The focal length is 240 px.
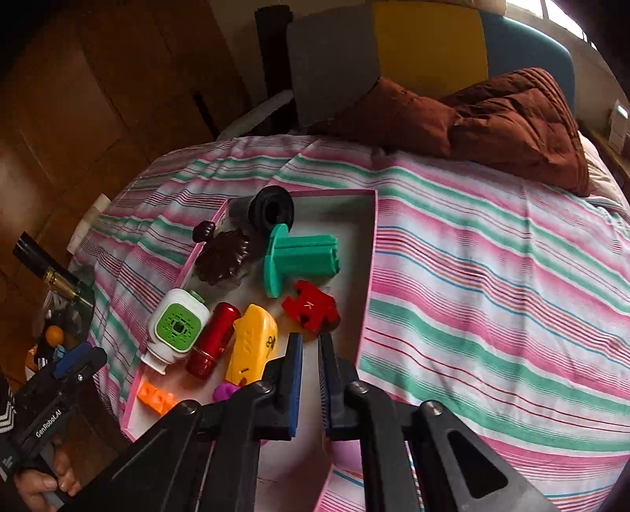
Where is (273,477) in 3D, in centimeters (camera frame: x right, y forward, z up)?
(-2.7, 13.1, -15.1)

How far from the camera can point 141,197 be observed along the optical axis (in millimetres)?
526

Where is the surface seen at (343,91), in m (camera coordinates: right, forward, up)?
(0.130, 0.722, 0.697)

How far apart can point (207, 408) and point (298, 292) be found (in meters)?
0.139

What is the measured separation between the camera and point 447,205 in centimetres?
24.1

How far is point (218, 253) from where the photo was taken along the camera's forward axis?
221 mm

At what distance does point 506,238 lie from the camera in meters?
0.201

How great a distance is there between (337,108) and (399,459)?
1.029 m

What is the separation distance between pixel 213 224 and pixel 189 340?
0.107m

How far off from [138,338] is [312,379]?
22.4cm

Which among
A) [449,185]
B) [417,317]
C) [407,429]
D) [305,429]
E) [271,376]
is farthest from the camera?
[449,185]

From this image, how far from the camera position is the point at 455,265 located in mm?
199

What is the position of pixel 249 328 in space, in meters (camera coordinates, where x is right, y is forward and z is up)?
(-0.046, 0.179, -0.041)

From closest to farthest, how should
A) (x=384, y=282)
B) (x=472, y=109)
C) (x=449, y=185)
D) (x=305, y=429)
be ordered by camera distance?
1. (x=305, y=429)
2. (x=384, y=282)
3. (x=449, y=185)
4. (x=472, y=109)

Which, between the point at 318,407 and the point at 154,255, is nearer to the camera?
the point at 318,407

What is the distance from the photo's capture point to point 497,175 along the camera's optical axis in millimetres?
253

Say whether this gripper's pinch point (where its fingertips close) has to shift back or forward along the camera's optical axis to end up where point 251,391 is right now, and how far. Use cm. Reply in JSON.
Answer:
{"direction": "back", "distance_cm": 5.1}

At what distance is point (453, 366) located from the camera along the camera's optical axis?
0.152 meters

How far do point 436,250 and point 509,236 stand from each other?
10.3 cm

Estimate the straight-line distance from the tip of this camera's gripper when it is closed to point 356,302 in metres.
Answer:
0.080

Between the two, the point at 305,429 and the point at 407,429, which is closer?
the point at 407,429

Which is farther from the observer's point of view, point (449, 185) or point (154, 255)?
point (154, 255)

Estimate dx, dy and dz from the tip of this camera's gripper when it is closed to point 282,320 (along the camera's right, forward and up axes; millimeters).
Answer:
(-25, 77, -3)

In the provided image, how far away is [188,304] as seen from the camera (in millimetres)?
192

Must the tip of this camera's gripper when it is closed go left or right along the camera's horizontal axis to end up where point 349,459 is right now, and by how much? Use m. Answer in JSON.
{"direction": "right", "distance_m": 0.020}

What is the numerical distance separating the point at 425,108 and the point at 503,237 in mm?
210

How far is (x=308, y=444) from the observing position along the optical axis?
143 millimetres
